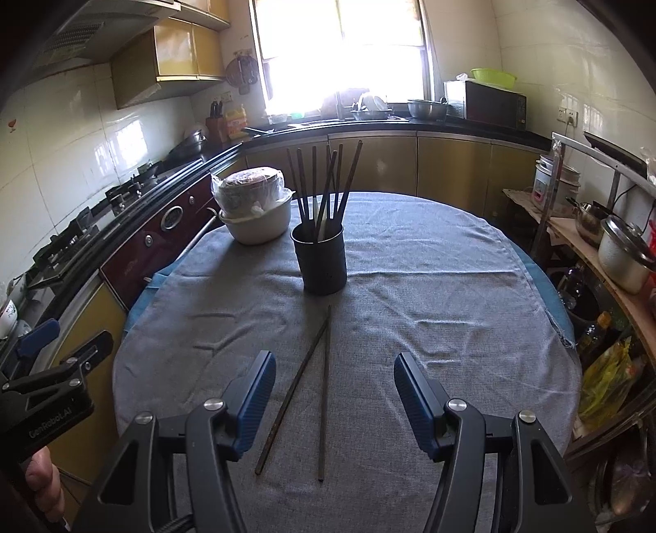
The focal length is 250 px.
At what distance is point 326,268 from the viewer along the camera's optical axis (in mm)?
379

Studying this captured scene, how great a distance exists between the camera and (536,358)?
26.2 cm

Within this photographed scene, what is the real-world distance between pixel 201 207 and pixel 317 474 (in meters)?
0.853

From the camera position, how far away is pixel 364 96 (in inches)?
42.81

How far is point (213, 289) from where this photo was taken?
0.463 metres

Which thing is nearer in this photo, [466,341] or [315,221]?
[466,341]

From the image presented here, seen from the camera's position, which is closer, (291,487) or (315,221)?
(291,487)

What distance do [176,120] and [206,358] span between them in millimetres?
1693

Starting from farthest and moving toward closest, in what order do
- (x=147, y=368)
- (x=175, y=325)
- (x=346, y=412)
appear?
(x=175, y=325) → (x=147, y=368) → (x=346, y=412)

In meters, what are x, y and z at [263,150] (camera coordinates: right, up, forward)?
(-0.339, 0.681, 1.075)

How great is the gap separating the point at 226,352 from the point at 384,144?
3.673 ft

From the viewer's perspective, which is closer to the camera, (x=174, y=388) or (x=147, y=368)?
(x=174, y=388)

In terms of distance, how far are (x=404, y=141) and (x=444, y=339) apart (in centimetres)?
105.5

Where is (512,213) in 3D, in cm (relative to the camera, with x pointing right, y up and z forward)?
(97.6, 41.0, 106.6)

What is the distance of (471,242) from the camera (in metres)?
0.480

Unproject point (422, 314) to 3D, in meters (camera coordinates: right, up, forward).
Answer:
(0.134, -0.038, 0.359)

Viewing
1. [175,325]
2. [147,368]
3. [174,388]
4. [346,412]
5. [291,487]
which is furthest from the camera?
[175,325]

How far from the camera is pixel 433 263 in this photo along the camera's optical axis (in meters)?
0.444

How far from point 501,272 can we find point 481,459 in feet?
1.477

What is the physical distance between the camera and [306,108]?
56.00 inches

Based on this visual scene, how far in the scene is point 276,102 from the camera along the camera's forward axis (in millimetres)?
1384

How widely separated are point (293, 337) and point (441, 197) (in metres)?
1.180

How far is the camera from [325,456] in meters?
0.227
